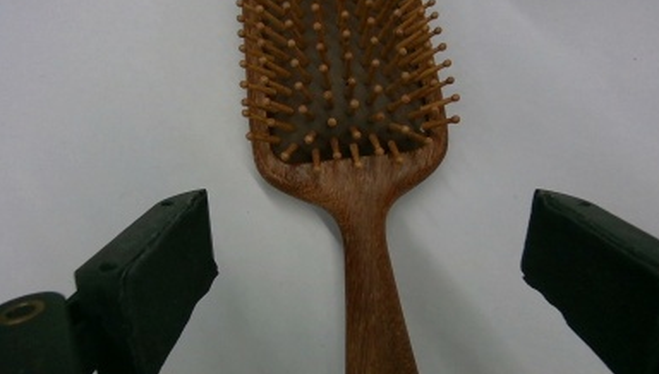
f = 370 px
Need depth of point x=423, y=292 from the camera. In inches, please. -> roughly 6.0 inches
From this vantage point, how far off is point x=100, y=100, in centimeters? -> roughly 17.5 centimeters
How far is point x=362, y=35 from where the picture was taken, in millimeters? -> roughly 162 millimeters
